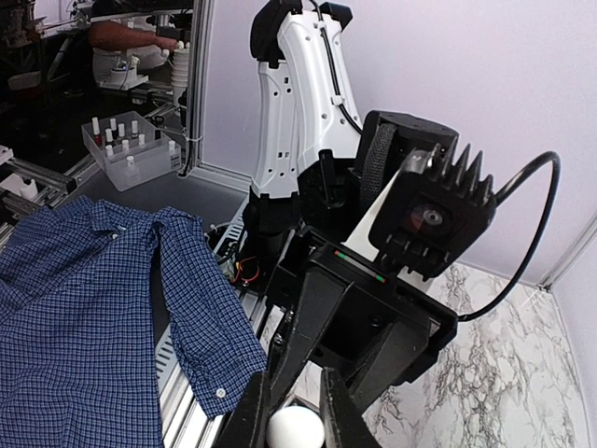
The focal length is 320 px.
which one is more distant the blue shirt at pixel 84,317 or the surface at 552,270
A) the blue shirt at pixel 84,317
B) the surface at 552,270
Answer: B) the surface at 552,270
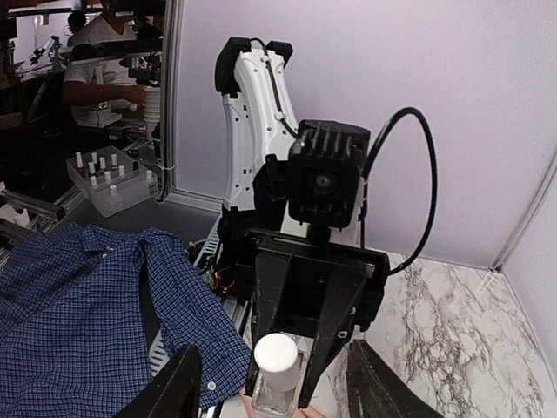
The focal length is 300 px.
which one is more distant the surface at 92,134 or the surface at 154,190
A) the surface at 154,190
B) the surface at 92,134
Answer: B) the surface at 92,134
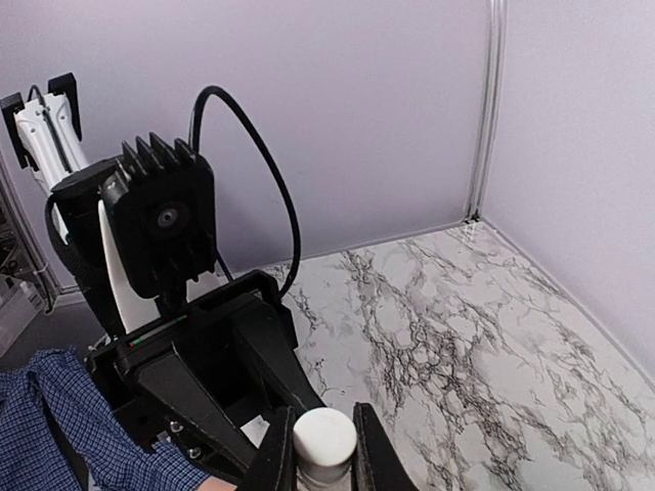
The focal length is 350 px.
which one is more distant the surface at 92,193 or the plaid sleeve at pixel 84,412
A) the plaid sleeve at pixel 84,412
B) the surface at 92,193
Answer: A) the plaid sleeve at pixel 84,412
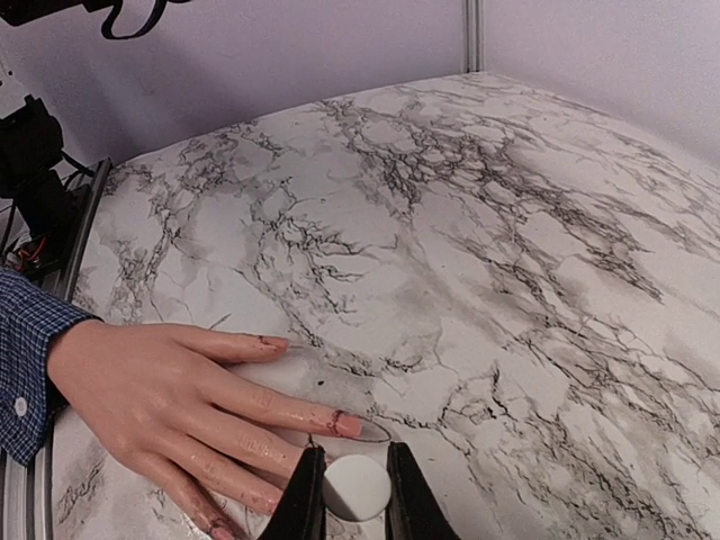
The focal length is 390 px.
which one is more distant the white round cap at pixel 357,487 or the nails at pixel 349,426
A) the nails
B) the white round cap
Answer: A) the nails
